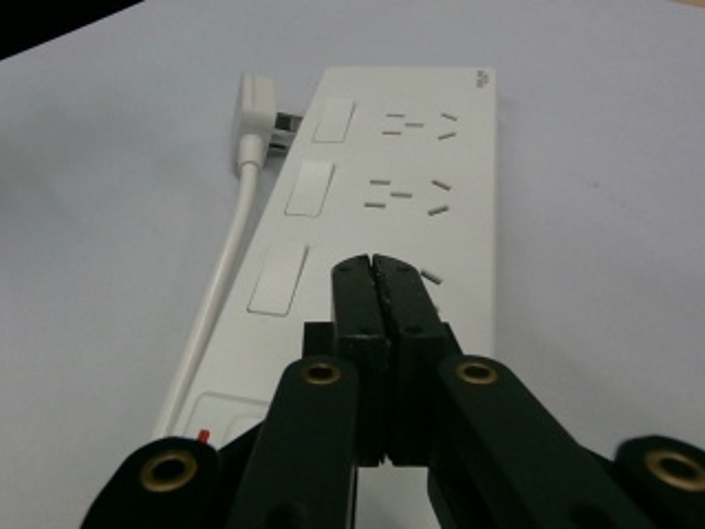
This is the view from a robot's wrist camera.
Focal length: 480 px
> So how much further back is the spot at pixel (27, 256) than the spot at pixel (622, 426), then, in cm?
Close to 6.5 cm.
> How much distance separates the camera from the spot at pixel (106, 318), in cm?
The camera is 18.5 cm from the spot at pixel (106, 318).
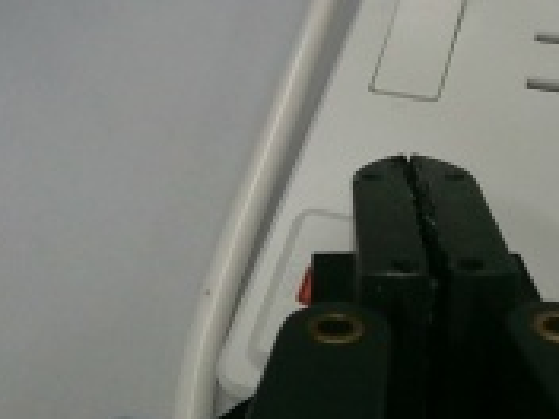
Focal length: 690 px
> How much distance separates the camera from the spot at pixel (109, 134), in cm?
The camera is 17.1 cm from the spot at pixel (109, 134).
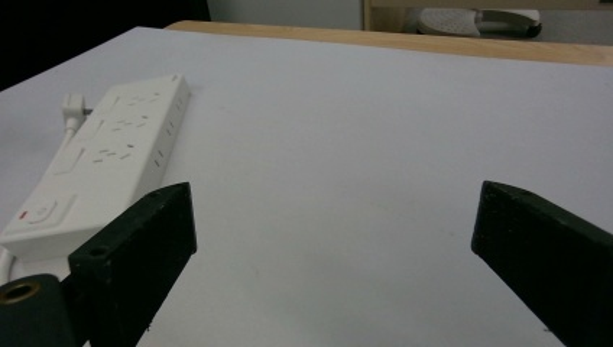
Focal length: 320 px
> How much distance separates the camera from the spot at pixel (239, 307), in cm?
The camera is 17.3 cm from the spot at pixel (239, 307).
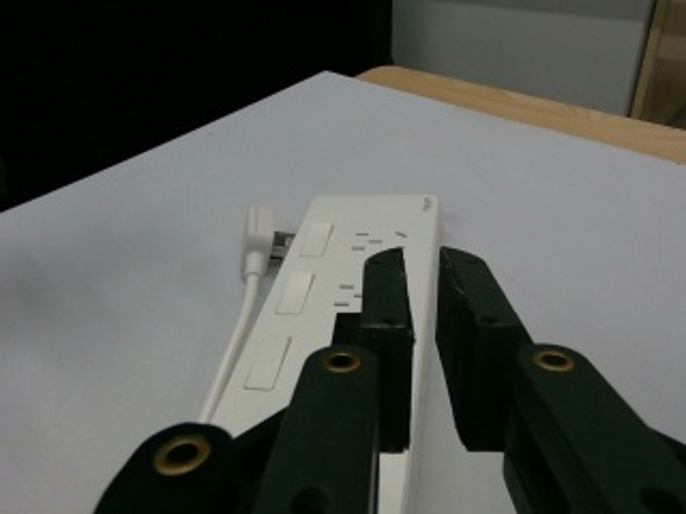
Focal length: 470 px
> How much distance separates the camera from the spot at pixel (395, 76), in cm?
The camera is 58.7 cm from the spot at pixel (395, 76).
